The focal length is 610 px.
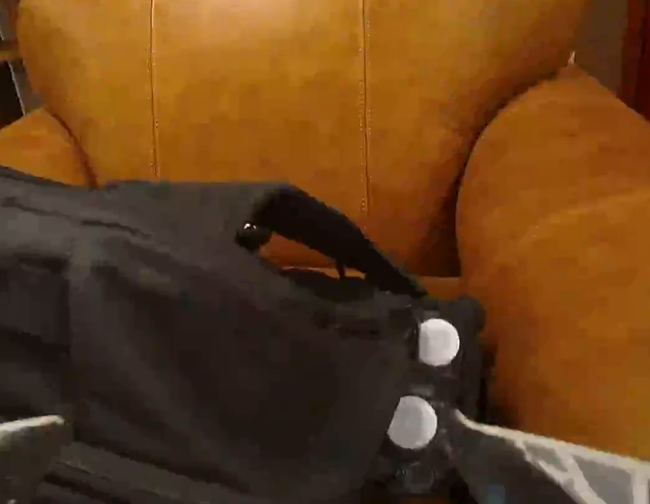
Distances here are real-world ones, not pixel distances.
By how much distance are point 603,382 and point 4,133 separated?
85.6cm

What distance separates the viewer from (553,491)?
85 mm

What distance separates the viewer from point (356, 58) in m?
0.75

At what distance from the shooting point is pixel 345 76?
756 millimetres

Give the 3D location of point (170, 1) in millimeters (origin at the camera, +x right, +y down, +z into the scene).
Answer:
(-203, -339, 786)

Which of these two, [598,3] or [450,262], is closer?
[450,262]

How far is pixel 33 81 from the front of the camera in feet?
2.99

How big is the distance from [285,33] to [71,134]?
1.206 ft

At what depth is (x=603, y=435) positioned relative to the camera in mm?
350

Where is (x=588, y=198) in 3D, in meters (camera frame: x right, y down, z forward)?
(0.230, -0.047, 0.535)

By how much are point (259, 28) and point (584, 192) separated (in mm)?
447

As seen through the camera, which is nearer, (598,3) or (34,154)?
(34,154)

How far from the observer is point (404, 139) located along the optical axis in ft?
2.51

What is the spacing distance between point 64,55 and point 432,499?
0.76 m

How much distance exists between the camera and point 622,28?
4.436 feet

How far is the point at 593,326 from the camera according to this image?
0.41 m

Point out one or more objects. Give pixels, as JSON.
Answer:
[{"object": "bag", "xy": [108, 367]}]
